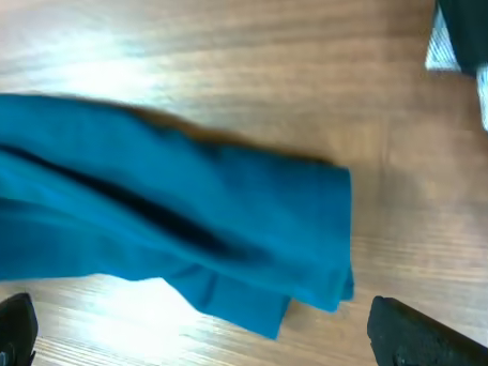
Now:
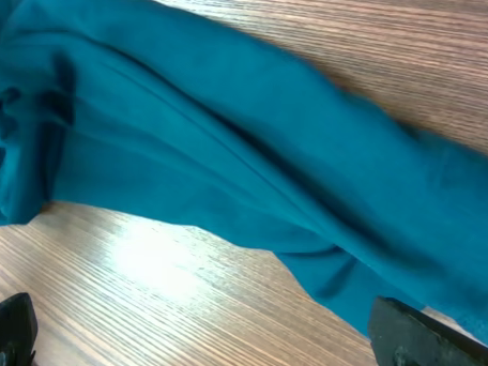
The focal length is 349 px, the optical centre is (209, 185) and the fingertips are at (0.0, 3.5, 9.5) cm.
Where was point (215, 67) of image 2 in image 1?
[68, 135]
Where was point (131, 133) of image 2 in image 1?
[19, 203]
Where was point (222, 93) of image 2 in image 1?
[78, 154]
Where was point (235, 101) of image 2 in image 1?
[90, 157]
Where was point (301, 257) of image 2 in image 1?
[180, 276]
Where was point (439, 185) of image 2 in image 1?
[245, 185]
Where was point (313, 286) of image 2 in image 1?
[194, 298]
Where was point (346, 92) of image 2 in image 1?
[164, 129]
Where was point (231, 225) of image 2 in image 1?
[123, 264]
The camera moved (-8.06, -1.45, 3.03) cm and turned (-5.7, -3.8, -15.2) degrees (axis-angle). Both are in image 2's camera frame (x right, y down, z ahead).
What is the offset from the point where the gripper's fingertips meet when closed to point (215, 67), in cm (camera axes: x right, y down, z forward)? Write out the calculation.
In image 1: (68, 135)
Lens distortion: small
With the camera's turn undone = (68, 135) rotated by (5.7, 3.8, 15.2) degrees = (113, 68)
Disparity in x = 113 − 215 = -102 px
Pixels from centre = 113 − 209 = -96 px
Depth = (focal length × move right − pixels from centre × move ahead) ÷ disparity = (349 × (-8.06) − (-96) × 3.03) ÷ (-102) = (-2812.94 − (-290.88)) ÷ (-102) = -2522.06 ÷ (-102) = 24.7 cm
Right of the camera = (x − centre x) × depth ÷ focal length = (215 − 209) × 24.7 ÷ 349 = 0.4 cm
Down from the camera = (y − centre y) × depth ÷ focal length = (67 − 185) × 24.7 ÷ 349 = -8.4 cm
Offset = (right, down, depth) − fingertips = (0.4, -8.4, 24.7) − (0.0, 3.5, 9.5) = (0.4, -11.9, 15.2) cm
Between the fingers? no
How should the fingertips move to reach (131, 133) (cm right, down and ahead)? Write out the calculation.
In image 1: (19, 203)
Lens distortion: small
With the camera's turn undone = (19, 203) rotated by (5.7, 3.8, 15.2) degrees = (53, 122)
Disparity in x = 53 − 131 = -78 px
Pixels from centre = 53 − 209 = -156 px
Depth = (focal length × move right − pixels from centre × move ahead) ÷ disparity = (349 × (-8.06) − (-156) × 3.03) ÷ (-78) = (-2812.94 − (-472.68)) ÷ (-78) = -2340.26 ÷ (-78) = 30.0 cm
Right of the camera = (x − centre x) × depth ÷ focal length = (131 − 209) × 30.0 ÷ 349 = -6.7 cm
Down from the camera = (y − centre y) × depth ÷ focal length = (133 − 185) × 30.0 ÷ 349 = -4.5 cm
Offset = (right, down, depth) − fingertips = (-6.7, -4.5, 30.0) − (0.0, 3.5, 9.5) = (-6.7, -8.0, 20.5) cm
Between the fingers? no
